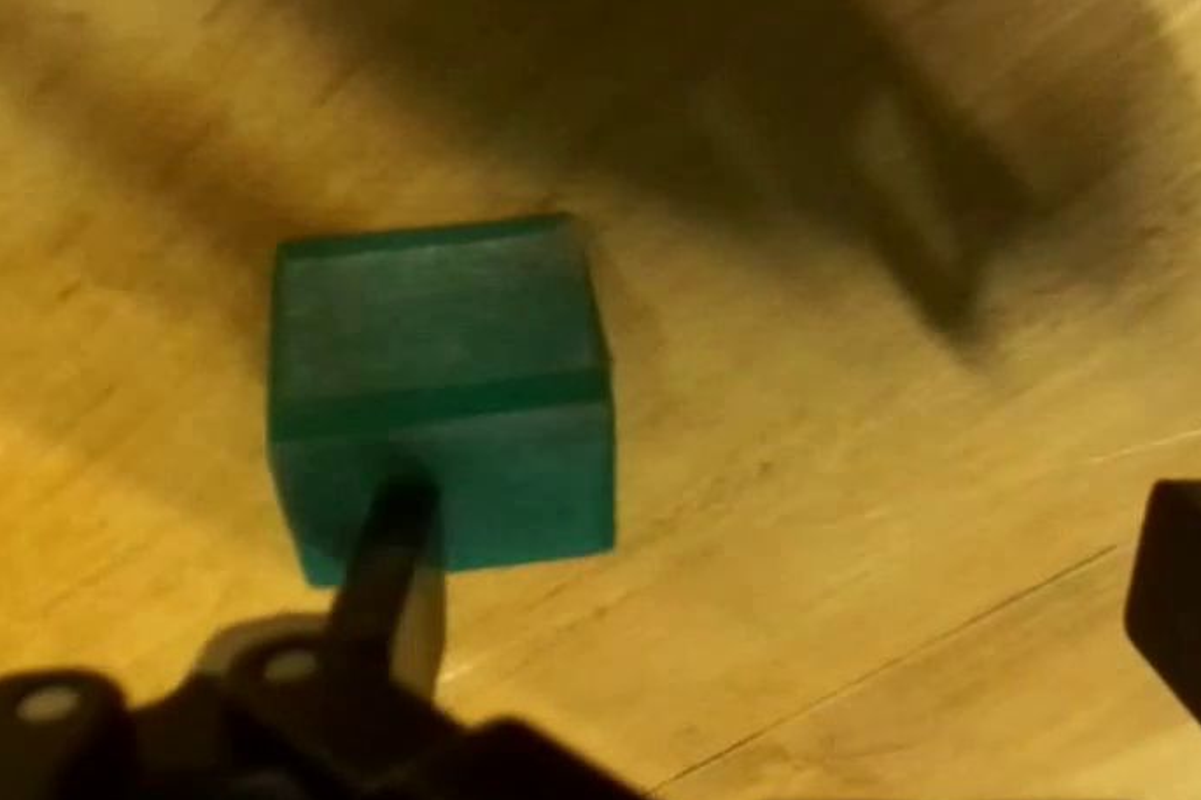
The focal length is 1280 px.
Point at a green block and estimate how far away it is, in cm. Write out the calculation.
Position in the image: (436, 329)
Edges: (269, 416), (610, 384)
Apparent size = √((610 − 269)² + (416 − 384)²) = 342 px
Physical size ≈ 3.9 cm
Depth = focal length × physical size / apparent size = 1280 × 3.9 / 342 = 14.6 cm
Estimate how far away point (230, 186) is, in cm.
15.8
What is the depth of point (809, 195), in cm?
17.0
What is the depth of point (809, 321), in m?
0.185
